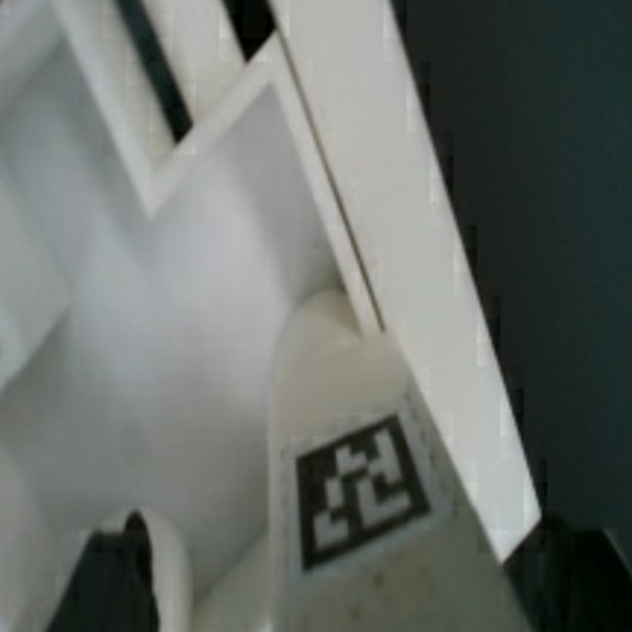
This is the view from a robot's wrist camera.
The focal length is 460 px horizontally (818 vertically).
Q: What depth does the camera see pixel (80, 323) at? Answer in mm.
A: roughly 123 millimetres
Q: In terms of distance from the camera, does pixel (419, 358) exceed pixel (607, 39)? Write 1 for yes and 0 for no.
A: 0
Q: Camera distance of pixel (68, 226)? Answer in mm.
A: roughly 119 millimetres
